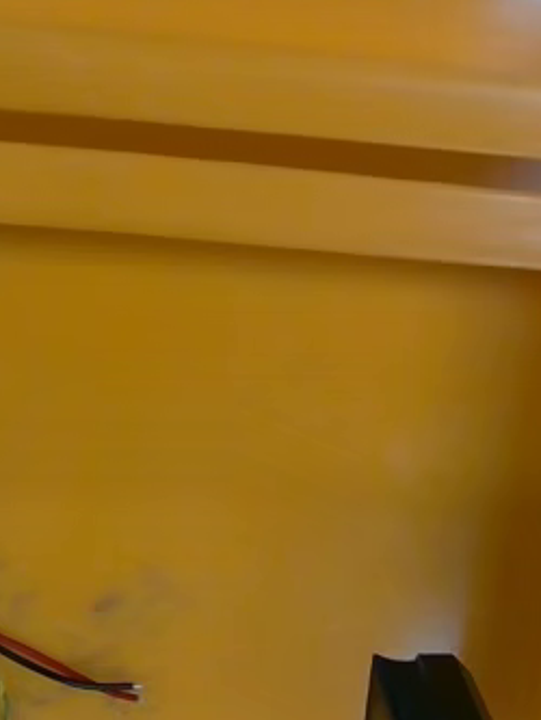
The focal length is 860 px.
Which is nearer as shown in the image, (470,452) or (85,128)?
(85,128)

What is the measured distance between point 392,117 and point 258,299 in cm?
8.1

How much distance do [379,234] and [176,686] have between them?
158mm

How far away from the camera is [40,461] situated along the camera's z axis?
23.0 cm

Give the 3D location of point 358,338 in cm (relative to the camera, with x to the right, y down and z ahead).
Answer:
(2.3, -0.6, 23.7)

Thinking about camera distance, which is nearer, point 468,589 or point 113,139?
point 113,139

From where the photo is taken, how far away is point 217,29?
0.206 meters

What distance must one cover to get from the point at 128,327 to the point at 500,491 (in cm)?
11.7

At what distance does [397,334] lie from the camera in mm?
239

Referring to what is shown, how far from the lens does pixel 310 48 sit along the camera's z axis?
0.697 ft

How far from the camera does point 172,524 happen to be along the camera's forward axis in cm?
24.2

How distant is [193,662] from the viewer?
255mm

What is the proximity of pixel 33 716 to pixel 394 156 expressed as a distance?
0.190 metres

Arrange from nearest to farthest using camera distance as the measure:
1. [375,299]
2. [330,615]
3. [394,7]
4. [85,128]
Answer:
1. [85,128]
2. [394,7]
3. [375,299]
4. [330,615]

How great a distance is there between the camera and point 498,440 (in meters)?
0.253

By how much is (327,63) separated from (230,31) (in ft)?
0.207

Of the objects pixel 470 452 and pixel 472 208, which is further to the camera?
pixel 470 452

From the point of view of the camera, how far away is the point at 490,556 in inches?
10.35

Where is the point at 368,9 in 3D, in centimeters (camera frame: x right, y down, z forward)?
(2.5, -8.9, 21.2)

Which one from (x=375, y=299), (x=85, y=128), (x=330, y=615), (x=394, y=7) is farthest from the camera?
(x=330, y=615)

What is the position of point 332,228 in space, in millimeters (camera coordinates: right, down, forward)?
(11, -25, 161)

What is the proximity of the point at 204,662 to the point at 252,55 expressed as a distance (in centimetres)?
17.7

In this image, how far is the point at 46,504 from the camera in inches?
9.21
